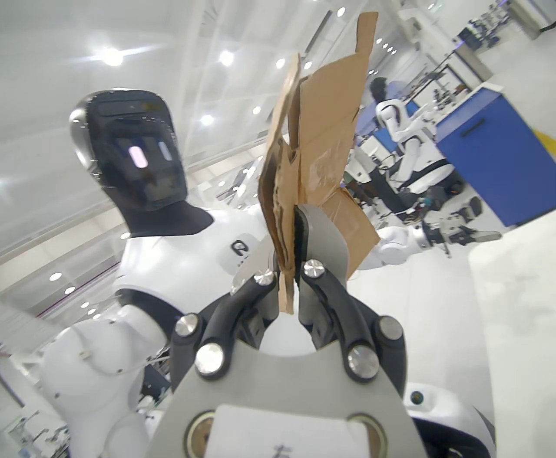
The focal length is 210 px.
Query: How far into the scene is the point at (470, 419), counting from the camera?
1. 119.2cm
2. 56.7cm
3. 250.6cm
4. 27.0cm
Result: 2
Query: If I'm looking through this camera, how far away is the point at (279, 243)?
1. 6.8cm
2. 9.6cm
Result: 2
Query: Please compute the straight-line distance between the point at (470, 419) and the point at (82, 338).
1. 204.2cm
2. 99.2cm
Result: 2
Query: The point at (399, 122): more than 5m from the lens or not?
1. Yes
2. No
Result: 2
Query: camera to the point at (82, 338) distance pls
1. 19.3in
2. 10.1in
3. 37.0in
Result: 2
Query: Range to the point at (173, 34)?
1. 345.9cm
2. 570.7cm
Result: 1
